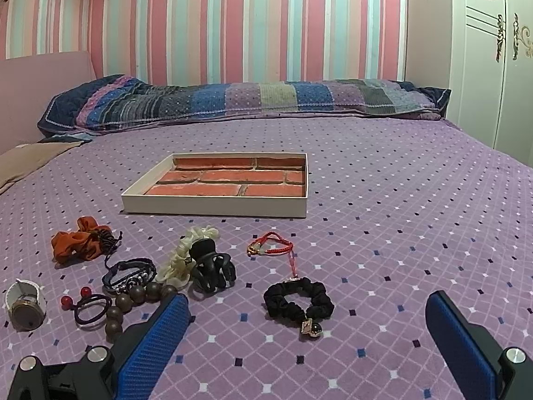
Operator: A point one quarter of the way from the rust-orange fabric scrunchie at pixel <83, 244> toward the black scrunchie at pixel <279, 307> lies on which side of the rust-orange fabric scrunchie at pixel <83, 244>, right or left?
Robot: right
Operator: If the only one of the rust-orange fabric scrunchie at pixel <83, 244> and the white wardrobe at pixel <520, 76> left unmoved is the one nearest the lens, is the white wardrobe at pixel <520, 76> left unmoved?
Robot: no
Operator: If an editor dragged the two together until they overlapped, respecting occlusion by depth, which of the black scrunchie at pixel <279, 307> or the white wardrobe at pixel <520, 76> would stay fully visible?
Robot: the black scrunchie
Operator: Which way would a fan aimed from the white wardrobe at pixel <520, 76> at the rust-orange fabric scrunchie at pixel <83, 244> push the air, left or right as seen by the camera?
Robot: left
Operator: Which side edge of the frame is the white wardrobe at pixel <520, 76> closest to: right or left?
Robot: right
